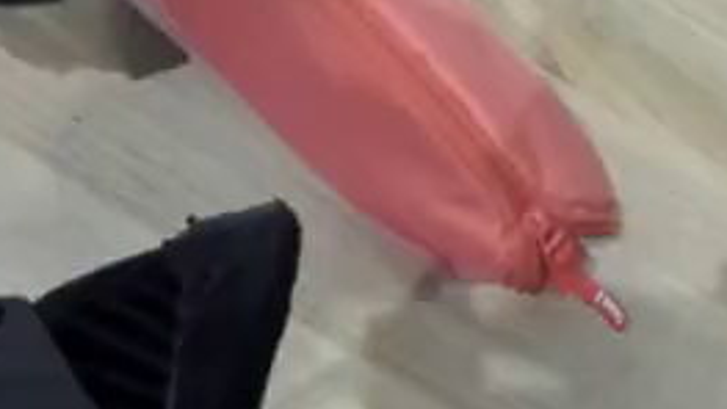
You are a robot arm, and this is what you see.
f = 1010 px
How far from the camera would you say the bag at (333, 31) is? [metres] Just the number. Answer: 0.327
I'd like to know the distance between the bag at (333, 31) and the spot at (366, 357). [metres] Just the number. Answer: 0.138
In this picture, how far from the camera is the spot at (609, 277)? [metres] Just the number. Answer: 0.396
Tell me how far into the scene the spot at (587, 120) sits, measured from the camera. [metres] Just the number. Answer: 0.402
